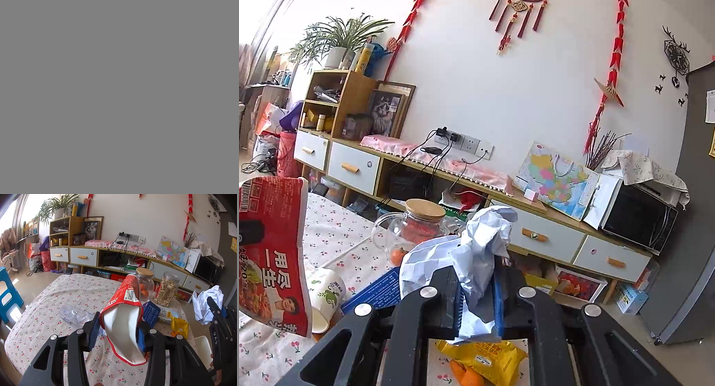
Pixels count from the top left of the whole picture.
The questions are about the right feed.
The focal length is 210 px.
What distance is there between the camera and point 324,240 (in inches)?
13.82

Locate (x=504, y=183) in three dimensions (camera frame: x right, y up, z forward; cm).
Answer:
(12.2, 4.5, 94.6)

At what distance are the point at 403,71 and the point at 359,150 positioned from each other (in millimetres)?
589

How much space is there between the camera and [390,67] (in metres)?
1.106

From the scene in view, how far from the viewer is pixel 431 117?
1155 mm

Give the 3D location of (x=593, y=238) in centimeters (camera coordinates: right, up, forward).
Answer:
(53.9, -21.0, 86.5)

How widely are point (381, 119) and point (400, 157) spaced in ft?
1.414

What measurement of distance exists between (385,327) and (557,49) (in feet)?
4.502

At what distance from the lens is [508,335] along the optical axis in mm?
64

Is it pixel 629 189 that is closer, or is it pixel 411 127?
pixel 629 189

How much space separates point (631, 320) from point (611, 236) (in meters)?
0.579

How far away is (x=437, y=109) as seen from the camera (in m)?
1.141

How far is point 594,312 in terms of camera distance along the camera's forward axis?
0.060 m

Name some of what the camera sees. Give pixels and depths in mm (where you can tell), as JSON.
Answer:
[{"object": "yellow packet", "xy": [489, 358], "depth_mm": 221}, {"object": "crumpled white paper wad", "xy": [475, 249], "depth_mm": 94}, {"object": "orange peel", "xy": [468, 376], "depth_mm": 189}, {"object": "fridge", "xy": [713, 197]}, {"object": "paper cup", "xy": [325, 293], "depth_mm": 181}, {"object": "low cabinet", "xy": [548, 234], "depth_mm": 896}]

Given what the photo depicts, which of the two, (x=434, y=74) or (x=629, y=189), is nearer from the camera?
(x=629, y=189)

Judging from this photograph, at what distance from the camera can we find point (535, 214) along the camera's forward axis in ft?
2.911

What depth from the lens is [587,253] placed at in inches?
34.75

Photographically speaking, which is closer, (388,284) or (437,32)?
(388,284)
